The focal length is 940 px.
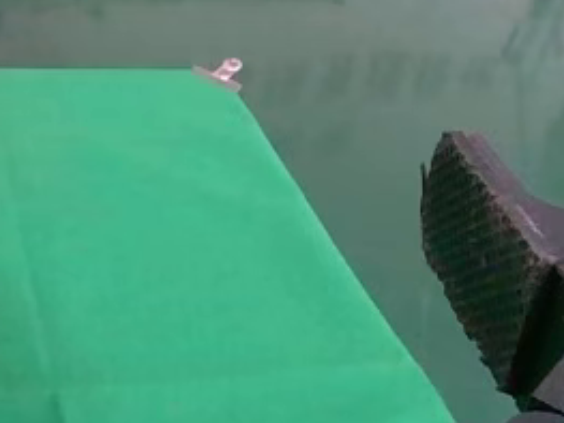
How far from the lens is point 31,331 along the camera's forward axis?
82.7 centimetres

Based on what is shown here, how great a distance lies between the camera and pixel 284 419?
803mm

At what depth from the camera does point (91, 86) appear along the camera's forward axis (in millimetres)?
1169

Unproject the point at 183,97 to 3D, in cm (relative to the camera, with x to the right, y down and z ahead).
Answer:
(-12.5, -14.3, 118.1)

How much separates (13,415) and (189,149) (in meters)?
0.428

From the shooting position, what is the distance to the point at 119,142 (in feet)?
3.548

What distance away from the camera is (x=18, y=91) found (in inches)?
44.83

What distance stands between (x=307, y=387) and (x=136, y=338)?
0.153 metres

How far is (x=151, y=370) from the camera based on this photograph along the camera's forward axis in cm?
81.8

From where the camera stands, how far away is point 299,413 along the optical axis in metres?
0.812

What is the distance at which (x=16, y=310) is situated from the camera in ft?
2.776

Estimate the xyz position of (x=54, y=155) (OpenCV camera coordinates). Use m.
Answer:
(-0.259, -0.062, 1.047)

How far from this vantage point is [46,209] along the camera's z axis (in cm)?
96.6

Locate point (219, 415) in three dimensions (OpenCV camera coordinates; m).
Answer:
(-0.054, 0.166, 0.796)
